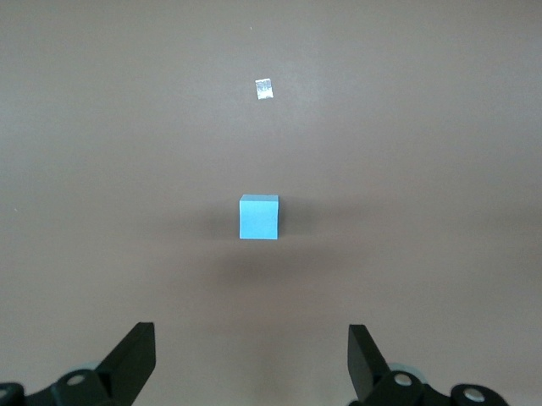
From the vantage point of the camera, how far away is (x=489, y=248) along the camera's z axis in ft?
1.912

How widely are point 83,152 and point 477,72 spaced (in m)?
0.658

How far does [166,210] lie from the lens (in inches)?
22.48

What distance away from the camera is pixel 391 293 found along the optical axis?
1.979 feet

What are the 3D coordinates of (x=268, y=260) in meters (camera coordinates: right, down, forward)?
(-0.009, 0.098, 0.591)

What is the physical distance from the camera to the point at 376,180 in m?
0.558

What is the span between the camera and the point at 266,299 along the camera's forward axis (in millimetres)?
607

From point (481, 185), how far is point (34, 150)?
30.05 inches

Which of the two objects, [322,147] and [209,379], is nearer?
[322,147]

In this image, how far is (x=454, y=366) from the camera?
0.636 m

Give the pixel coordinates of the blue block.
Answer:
(258,216)

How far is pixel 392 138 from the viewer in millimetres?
542

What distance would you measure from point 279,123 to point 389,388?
1.573 feet

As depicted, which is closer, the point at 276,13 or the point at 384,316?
the point at 276,13

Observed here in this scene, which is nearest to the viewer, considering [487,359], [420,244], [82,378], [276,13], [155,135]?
[82,378]

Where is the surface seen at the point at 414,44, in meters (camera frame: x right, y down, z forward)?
(0.221, -0.255, 0.510)

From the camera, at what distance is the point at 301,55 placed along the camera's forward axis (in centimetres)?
51.5

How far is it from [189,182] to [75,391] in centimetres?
48.0
